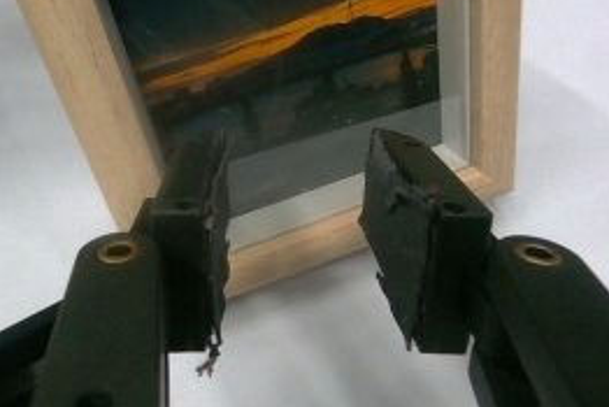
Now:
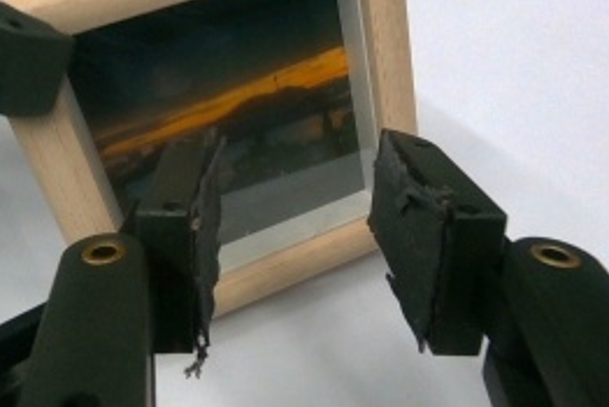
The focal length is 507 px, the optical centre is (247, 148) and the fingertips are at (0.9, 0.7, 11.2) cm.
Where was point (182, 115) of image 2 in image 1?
[239, 46]
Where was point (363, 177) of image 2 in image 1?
[441, 131]
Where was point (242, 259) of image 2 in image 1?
[296, 220]
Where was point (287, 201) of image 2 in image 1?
[352, 155]
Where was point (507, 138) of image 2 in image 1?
out of view
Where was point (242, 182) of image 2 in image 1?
[304, 131]
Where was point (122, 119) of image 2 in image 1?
[167, 48]
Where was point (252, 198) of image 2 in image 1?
[312, 151]
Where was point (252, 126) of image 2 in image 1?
[318, 64]
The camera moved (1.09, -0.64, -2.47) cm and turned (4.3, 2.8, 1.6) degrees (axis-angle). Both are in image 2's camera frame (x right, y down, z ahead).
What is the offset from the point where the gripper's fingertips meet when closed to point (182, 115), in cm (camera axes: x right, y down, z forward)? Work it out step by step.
Same point in image 1: (239, 46)
Lens distortion: small
Without the rotation = (239, 46) rotated by (-4.3, -2.8, -1.6) degrees = (212, 86)
Parallax in x = 212 − 182 = 30 px
Pixels from centre = 212 − 247 = -35 px
Depth = (focal length × move right − pixels from centre × move ahead) ÷ parallax = (507 × 1.09 − (-35) × (-2.47)) ÷ 30 = (552.63 − 86.45) ÷ 30 = 466.18 ÷ 30 = 15.5 cm
Right of the camera = (x − centre x) × depth ÷ focal length = (182 − 247) × 15.5 ÷ 507 = -2.0 cm
Down from the camera = (y − centre y) × depth ÷ focal length = (115 − 148) × 15.5 ÷ 507 = -1.0 cm
From the fingertips = (right, down, depth) − fingertips = (-2.0, -1.0, 15.5) − (0.9, 0.7, 11.2) = (-2.9, -1.7, 4.3) cm
If I closed now, would that point be between the fingertips? no
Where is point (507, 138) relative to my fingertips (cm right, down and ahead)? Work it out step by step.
Same point in image 1: out of view, so can't triangulate
Estimated depth ≈ 22.8 cm
Right of the camera = (x − centre x) × depth ÷ focal length = (507 − 247) × 22.8 ÷ 507 = 11.7 cm
Down from the camera = (y − centre y) × depth ÷ focal length = (138 − 148) × 22.8 ÷ 507 = -0.4 cm
From the fingertips = (right, down, depth) − fingertips = (11.7, -0.4, 22.8) − (0.9, 0.7, 11.2) = (10.8, -1.1, 11.6) cm
If I closed now, would that point be between the fingertips? no
